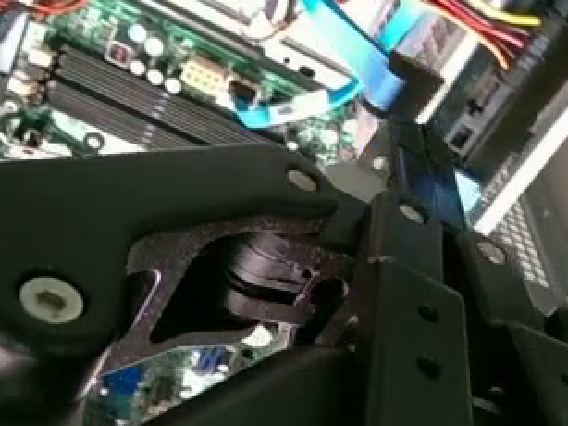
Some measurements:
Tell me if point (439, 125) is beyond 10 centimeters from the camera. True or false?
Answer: true
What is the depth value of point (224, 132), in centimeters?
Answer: Estimated at 38.1 centimeters.
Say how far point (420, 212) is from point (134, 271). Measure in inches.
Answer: Roughly 2.1 inches in a straight line.
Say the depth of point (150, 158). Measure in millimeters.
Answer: Around 102 millimeters.
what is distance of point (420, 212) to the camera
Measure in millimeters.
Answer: Depth: 126 millimeters.
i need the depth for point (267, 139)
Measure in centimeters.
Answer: About 38.3 centimeters.
